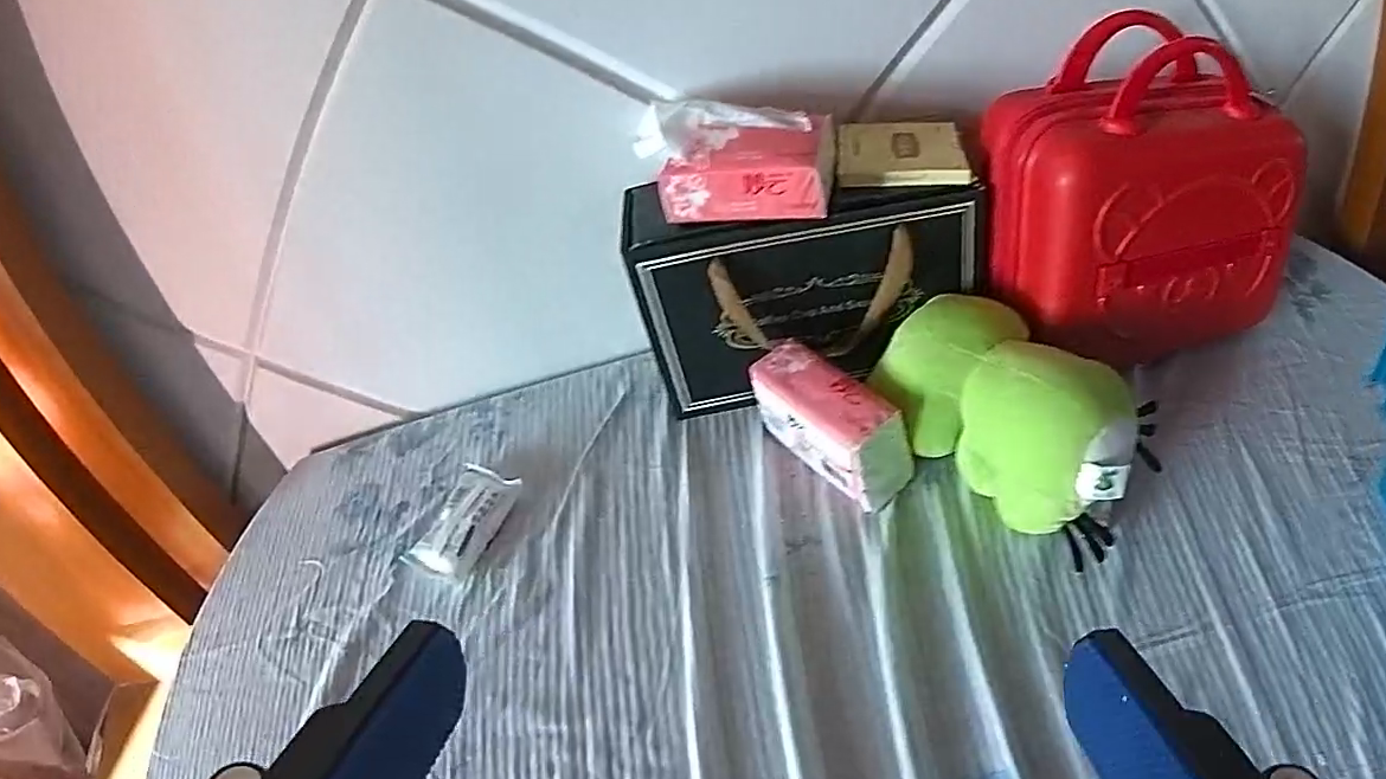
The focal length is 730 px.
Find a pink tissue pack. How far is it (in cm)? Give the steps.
Pixel: (831, 425)
Edges: (757, 360), (908, 482)
Size in the image = √((908 - 757)² + (482 - 360)²) = 194 px
Physical size ≈ 14.6 cm
Depth = focal length · physical size / size in the image = 730 · 14.6 / 194 = 54.9 cm
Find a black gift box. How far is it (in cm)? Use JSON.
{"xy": [807, 295], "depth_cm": 56.6}
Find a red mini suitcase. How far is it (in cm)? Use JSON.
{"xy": [1144, 212], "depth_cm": 46.8}
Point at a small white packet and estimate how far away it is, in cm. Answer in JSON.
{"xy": [469, 526], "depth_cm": 57.4}
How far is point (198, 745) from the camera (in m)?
0.464
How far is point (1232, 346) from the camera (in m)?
0.601
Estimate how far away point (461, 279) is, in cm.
63.6
